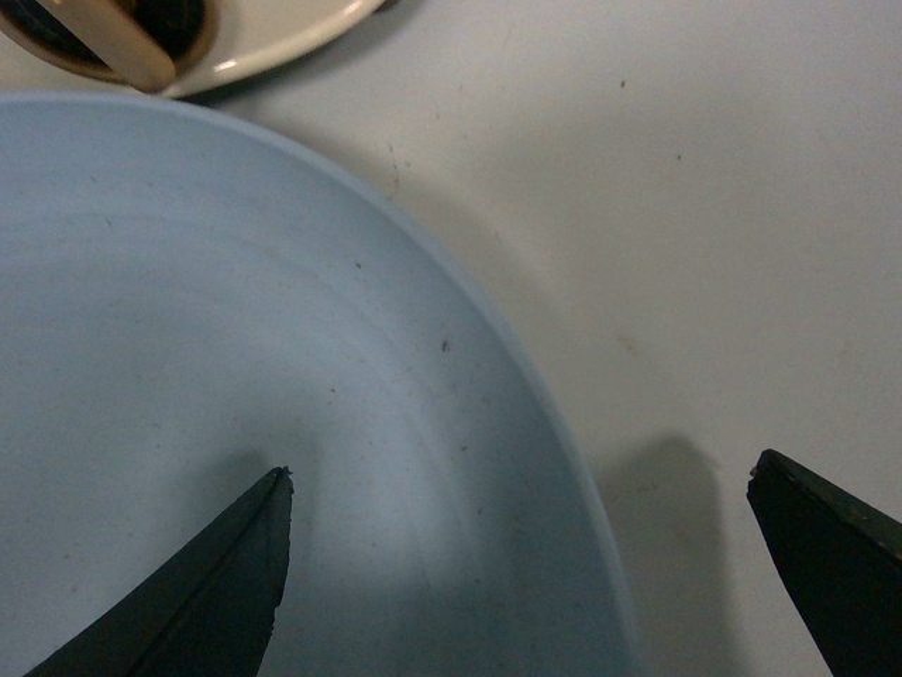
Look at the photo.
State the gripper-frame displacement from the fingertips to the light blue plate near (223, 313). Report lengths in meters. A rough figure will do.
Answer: left 0.06, up 0.02, forward 0.03
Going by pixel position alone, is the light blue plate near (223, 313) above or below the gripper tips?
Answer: above
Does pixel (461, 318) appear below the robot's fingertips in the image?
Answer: no
